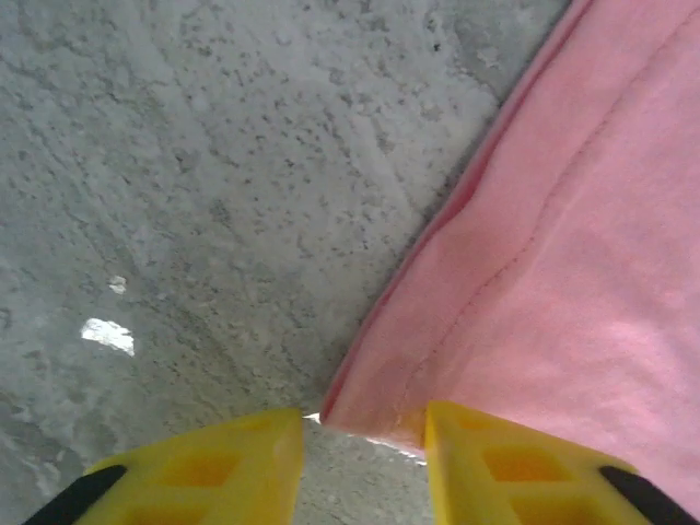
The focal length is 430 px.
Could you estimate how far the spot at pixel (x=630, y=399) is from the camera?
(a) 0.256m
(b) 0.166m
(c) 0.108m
(c) 0.108m
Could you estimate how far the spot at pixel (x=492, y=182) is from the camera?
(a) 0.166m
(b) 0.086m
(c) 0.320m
(b) 0.086m
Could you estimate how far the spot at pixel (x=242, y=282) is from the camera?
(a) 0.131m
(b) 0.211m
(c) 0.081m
(c) 0.081m
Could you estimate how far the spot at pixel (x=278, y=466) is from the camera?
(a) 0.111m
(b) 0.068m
(b) 0.068m
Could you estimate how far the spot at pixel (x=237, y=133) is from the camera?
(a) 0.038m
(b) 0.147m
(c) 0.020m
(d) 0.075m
(d) 0.075m
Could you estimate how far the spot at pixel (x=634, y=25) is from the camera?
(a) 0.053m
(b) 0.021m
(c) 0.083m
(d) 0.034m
(c) 0.083m
